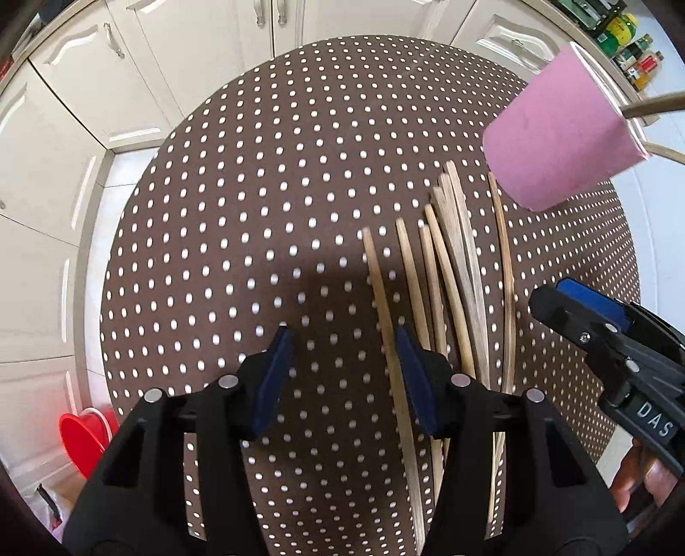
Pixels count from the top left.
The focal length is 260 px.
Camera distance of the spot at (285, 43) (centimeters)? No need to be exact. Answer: 44 cm
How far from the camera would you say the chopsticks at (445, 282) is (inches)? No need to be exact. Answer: 5 in
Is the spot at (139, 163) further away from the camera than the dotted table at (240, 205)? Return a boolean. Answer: true
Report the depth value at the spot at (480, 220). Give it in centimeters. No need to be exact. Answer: 15 cm
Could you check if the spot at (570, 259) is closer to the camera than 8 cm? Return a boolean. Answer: false
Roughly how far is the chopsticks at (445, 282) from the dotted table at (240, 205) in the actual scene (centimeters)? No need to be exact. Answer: 12 cm
